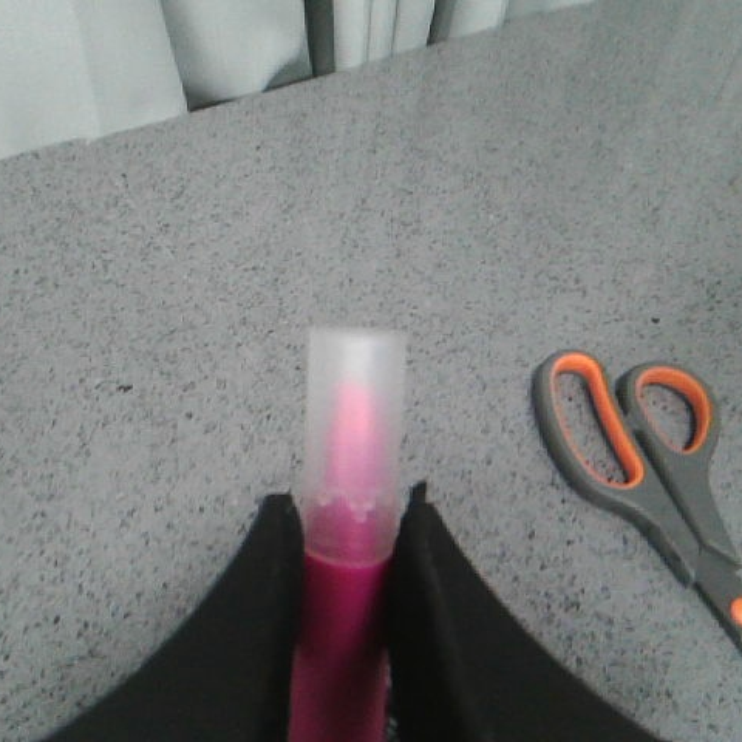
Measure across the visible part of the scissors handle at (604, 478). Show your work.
True size ≈ 3.2 cm
Edges: (578, 493), (645, 456)
Size in pixels = √((645 − 578)² + (493 − 456)²) = 77 px
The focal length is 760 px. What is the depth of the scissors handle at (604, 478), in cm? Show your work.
Distance = focal length × true size ÷ size in pixels = 760 × 3.2 ÷ 77 = 31.6 cm
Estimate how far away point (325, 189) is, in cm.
40.6
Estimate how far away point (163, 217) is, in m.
0.377
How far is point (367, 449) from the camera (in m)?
0.102
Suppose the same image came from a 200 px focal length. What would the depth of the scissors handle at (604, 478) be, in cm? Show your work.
Distance = focal length × true size ÷ size in pixels = 200 × 3.2 ÷ 77 = 8.3 cm
